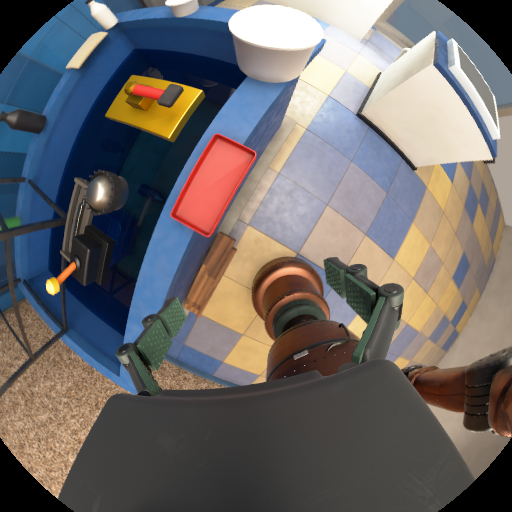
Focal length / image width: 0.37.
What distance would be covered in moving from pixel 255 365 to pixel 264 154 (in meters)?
1.827

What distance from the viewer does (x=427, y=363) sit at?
1.917 m

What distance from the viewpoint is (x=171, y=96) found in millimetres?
233

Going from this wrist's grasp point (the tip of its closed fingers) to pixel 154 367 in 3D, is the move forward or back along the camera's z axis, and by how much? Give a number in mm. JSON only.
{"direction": "back", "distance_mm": 66}

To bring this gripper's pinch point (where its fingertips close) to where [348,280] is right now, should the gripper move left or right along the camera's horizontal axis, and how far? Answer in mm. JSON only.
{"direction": "right", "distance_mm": 67}

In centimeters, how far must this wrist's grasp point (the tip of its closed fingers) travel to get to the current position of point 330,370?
38.6

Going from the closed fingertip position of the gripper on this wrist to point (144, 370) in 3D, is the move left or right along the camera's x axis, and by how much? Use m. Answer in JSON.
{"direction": "left", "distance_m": 0.054}

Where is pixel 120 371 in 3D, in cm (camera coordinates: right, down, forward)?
(-60.8, 51.9, 58.3)

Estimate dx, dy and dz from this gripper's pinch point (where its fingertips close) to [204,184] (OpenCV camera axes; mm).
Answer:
(-116, -198, 241)

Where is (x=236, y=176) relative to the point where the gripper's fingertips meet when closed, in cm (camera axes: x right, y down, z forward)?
(-4.0, -21.4, 23.8)

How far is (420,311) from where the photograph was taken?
1581 millimetres

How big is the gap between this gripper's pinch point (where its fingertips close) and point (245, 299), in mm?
1328

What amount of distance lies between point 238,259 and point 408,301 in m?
1.833

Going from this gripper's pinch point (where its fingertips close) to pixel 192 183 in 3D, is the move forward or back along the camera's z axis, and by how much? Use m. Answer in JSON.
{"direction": "forward", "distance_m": 0.239}

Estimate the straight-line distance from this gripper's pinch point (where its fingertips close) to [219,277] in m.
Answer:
0.948

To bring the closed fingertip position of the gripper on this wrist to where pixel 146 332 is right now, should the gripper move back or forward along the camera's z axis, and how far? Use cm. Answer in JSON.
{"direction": "back", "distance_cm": 5.6}

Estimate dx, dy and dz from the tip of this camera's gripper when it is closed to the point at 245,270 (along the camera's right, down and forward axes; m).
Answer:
(-0.073, 0.075, 1.228)

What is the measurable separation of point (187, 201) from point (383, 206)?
1.519 meters

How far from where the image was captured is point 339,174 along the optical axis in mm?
1221

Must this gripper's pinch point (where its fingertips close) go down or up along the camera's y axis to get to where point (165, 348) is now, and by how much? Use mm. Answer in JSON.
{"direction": "down", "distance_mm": 38}
